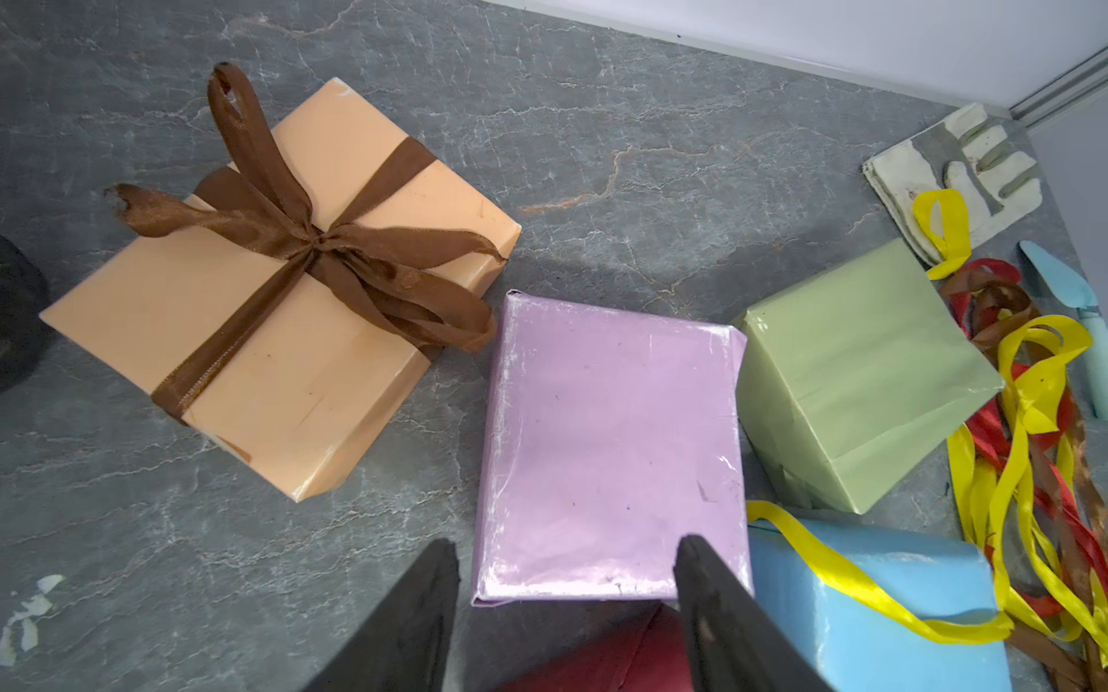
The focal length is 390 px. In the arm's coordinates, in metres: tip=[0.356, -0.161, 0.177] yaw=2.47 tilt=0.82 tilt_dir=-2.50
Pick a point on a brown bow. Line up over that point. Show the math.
Brown bow: pixel (317, 240)
Spot straight below the gripper: (510, 525)
Gap right in the picture ≈ -0.096 m
Gap up in the picture ≈ 0.119 m
Picture right, in the arm's axes = (cos(yaw), sin(yaw)) = (cos(2.47), sin(2.47)) = (-0.783, 0.622)
Picture up, in the arm's axes = (-sin(yaw), cos(yaw)) = (-0.622, -0.783)
Move = gap right · picture right + gap up · picture up = -0.096 · (-0.783, 0.622) + 0.119 · (-0.622, -0.783) = (0.001, -0.153) m
New position = tip + move = (0.356, -0.161) + (0.001, -0.153) = (0.357, -0.314) m
Length of the move = √(0.001² + (-0.153)²) = 0.153 m
Lined up before moving (within 0.02 m)? 0.153 ≥ 0.02, so no
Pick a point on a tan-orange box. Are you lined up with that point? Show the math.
Tan-orange box: pixel (296, 360)
Spot straight below the gripper: (510, 525)
Gap right in the picture ≈ -0.099 m
Gap up in the picture ≈ 0.067 m
Picture right, in the arm's axes = (cos(yaw), sin(yaw)) = (cos(2.47), sin(2.47)) = (-0.783, 0.622)
Picture up, in the arm's axes = (-sin(yaw), cos(yaw)) = (-0.622, -0.783)
Move = gap right · picture right + gap up · picture up = -0.099 · (-0.783, 0.622) + 0.067 · (-0.622, -0.783) = (0.036, -0.114) m
New position = tip + move = (0.356, -0.161) + (0.036, -0.114) = (0.392, -0.275) m
Length of the move = √(0.036² + (-0.114)²) = 0.120 m
Lined up (within 0.02 m)? 0.120 ≥ 0.02, so no
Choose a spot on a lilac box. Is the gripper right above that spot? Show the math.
Lilac box: pixel (606, 442)
Spot straight below the gripper: (510, 525)
Gap right in the picture ≈ 0.045 m
Gap up in the picture ≈ 0.033 m
Picture right, in the arm's axes = (cos(yaw), sin(yaw)) = (cos(2.47), sin(2.47)) = (-0.783, 0.622)
Picture up, in the arm's axes = (-sin(yaw), cos(yaw)) = (-0.622, -0.783)
Move = gap right · picture right + gap up · picture up = 0.045 · (-0.783, 0.622) + 0.033 · (-0.622, -0.783) = (-0.056, 0.002) m
New position = tip + move = (0.356, -0.161) + (-0.056, 0.002) = (0.300, -0.159) m
Length of the move = √((-0.056)² + 0.002²) = 0.056 m
Lined up (within 0.02 m)? 0.056 ≥ 0.02, so no
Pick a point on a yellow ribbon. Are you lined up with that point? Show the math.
Yellow ribbon: pixel (850, 575)
Spot straight below the gripper: (510, 525)
Gap right in the picture ≈ 0.172 m
Gap up in the picture ≈ -0.027 m
Picture right, in the arm's axes = (cos(yaw), sin(yaw)) = (cos(2.47), sin(2.47)) = (-0.783, 0.622)
Picture up, in the arm's axes = (-sin(yaw), cos(yaw)) = (-0.622, -0.783)
Move = gap right · picture right + gap up · picture up = 0.172 · (-0.783, 0.622) + (-0.027) · (-0.622, -0.783) = (-0.118, 0.128) m
New position = tip + move = (0.356, -0.161) + (-0.118, 0.128) = (0.238, -0.033) m
Length of the move = √((-0.118)² + 0.128²) = 0.174 m
Lined up (within 0.02 m)? 0.174 ≥ 0.02, so no
